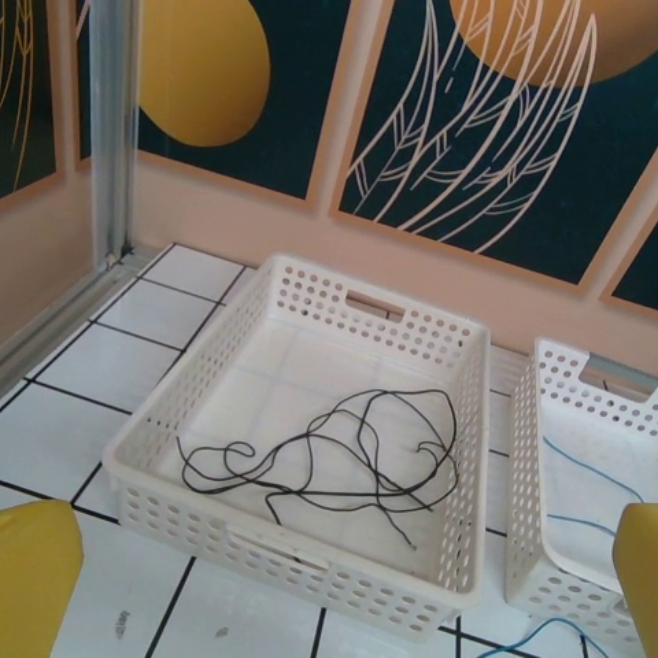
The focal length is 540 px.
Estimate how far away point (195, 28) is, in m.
0.577
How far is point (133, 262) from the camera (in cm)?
68.8
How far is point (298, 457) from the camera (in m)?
0.480
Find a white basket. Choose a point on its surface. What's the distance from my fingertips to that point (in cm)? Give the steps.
Where the fingertips would meet: at (348, 529), depth ≈ 9.4 cm
White basket: at (305, 339), depth ≈ 62.1 cm
Ahead = object depth - fingertip depth = 62.1 - 9.4 = 52.7 cm
Right of the fingertips ≈ -4.1 cm
Down from the fingertips ≈ -2.6 cm
Distance = √(ahead² + right² + down²) = √(52.7² + (-4.1)² + (-2.6)²) = 52.9 cm
